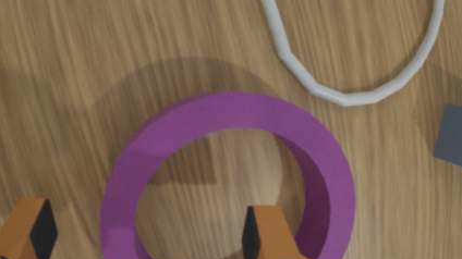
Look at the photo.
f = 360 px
Where along the depth axis is the roll of tape seen at (x=171, y=133), counting from the camera? Answer in cm.
11.8 cm.
Robot, how far forward along the gripper's axis is the point at (x=306, y=140) from your fingertips? Answer in cm.
1.7 cm.
How far must you still advance to be level with the point at (x=216, y=174)? Answer in cm.
3.0 cm.
What is the Euclidean distance from the gripper fingertips to the point at (x=435, y=111)? Answer in cm.
15.4 cm.
How should I move, left or right, to get my gripper in line with the point at (x=306, y=140)?
Right.
